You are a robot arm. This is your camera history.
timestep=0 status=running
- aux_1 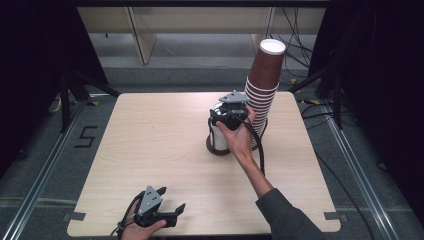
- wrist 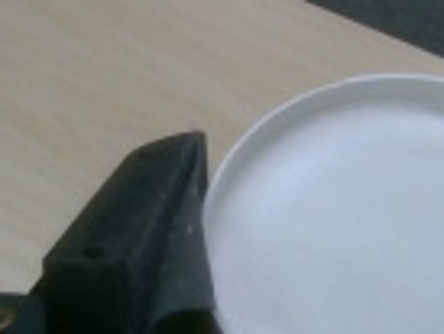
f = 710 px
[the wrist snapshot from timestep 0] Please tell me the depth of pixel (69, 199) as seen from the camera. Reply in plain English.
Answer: Along the camera's viewing axis, pixel (69, 199) is 13.6 inches out.
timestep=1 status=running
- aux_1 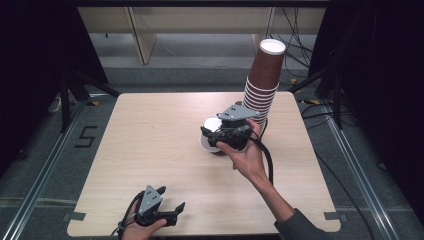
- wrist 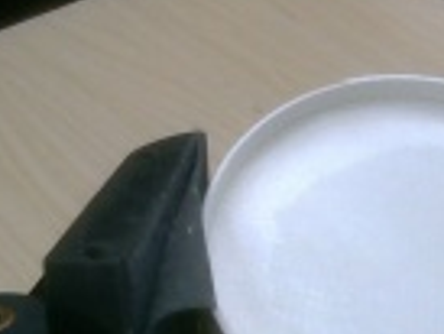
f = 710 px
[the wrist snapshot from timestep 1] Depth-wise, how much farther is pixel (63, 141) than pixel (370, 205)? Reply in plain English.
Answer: The depth of pixel (63, 141) exceeds that of pixel (370, 205) by 14.1 inches.
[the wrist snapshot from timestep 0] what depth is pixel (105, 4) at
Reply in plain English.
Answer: Looking through the camera, pixel (105, 4) is about 17.7 inches away.
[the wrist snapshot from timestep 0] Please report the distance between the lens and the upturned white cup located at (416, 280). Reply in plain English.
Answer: The upturned white cup located at (416, 280) is at a depth of 3.1 inches.
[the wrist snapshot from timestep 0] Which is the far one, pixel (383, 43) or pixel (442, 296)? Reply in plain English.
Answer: Of pixel (383, 43) and pixel (442, 296), the one farther from the camera is pixel (383, 43).
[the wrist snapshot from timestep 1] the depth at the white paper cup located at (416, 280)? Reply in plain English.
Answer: Looking through the camera, the white paper cup located at (416, 280) is about 3.1 inches away.
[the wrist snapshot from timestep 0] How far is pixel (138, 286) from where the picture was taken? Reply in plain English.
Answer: The distance from the camera to pixel (138, 286) is 2.9 inches.
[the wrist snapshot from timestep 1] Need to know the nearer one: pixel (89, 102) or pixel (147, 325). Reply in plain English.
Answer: Out of pixel (89, 102) and pixel (147, 325), closest to the camera is pixel (147, 325).
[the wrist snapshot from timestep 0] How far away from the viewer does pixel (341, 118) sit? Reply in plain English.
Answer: In camera coordinates, pixel (341, 118) has a depth of 3.6 inches.
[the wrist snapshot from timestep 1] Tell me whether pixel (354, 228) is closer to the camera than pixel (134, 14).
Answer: Yes.
